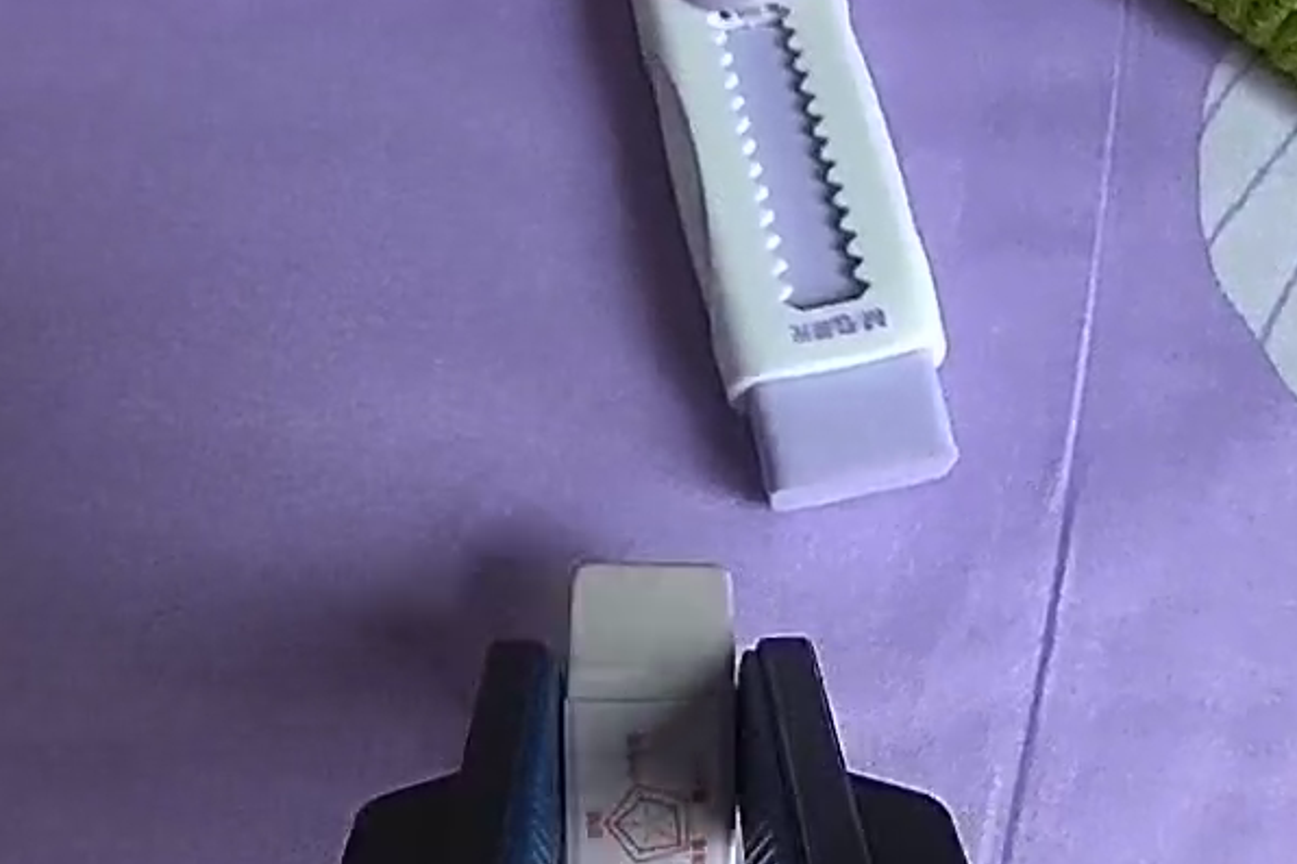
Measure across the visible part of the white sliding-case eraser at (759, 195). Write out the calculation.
Real size ≈ 2.4 cm
Endpoints: (680, 215), (898, 161)
Size in the image = √((898 - 680)² + (215 - 161)²) = 225 px
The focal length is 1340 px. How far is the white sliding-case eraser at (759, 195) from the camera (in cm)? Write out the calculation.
Distance from the camera = focal length × real size / size in the image = 1340 × 2.4 / 225 = 14.3 cm
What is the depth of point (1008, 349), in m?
0.15
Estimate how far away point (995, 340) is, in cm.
15.0
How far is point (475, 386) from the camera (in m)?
0.15
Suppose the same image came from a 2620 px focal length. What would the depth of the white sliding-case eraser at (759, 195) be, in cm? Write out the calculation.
Distance from the camera = focal length × real size / size in the image = 2620 × 2.4 / 225 = 27.9 cm
